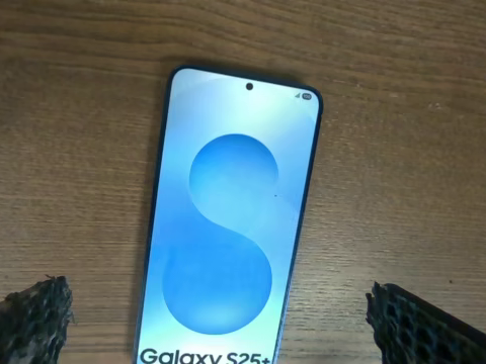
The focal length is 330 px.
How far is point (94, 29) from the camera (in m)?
0.149
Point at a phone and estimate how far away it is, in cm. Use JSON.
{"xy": [241, 117], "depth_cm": 15.8}
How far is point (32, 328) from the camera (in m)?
0.079
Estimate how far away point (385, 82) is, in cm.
17.6
